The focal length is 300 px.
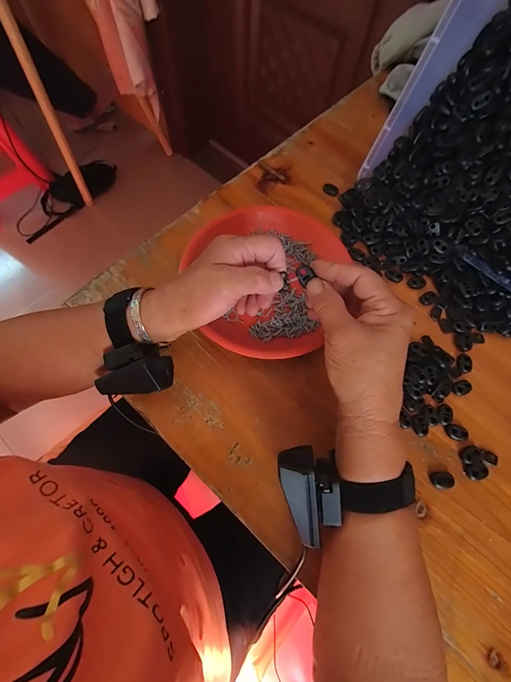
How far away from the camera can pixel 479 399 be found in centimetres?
33.4

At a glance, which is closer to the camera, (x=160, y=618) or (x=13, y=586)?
(x=13, y=586)

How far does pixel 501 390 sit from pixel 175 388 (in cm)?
35.9

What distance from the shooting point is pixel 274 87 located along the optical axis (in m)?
1.143

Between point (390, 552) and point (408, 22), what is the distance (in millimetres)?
727

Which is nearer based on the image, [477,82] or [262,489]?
[262,489]

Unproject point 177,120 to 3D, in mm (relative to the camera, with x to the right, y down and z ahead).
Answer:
(-357, -1006, 1378)

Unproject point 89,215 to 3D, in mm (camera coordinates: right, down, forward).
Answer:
(-754, -570, 1368)

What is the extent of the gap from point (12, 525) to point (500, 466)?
421 mm

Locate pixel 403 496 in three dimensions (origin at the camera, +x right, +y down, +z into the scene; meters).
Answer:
(0.104, 0.109, 0.212)

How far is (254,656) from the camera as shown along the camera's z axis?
720 millimetres

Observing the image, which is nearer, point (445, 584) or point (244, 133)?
point (445, 584)

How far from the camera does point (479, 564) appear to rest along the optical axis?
0.902 ft

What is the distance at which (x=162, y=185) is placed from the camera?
1521mm

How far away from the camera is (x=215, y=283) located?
0.228m

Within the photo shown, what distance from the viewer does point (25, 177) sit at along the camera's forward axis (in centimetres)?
129.2

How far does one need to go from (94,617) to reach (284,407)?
211 mm

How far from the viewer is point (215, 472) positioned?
292 mm

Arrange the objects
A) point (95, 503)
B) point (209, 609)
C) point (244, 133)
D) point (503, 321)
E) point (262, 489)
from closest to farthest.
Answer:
1. point (95, 503)
2. point (262, 489)
3. point (209, 609)
4. point (503, 321)
5. point (244, 133)

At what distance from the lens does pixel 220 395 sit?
0.319m

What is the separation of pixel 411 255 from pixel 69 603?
0.456 metres

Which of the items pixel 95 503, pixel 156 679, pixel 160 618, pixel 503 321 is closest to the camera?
pixel 156 679

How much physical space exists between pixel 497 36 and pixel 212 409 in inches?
19.73
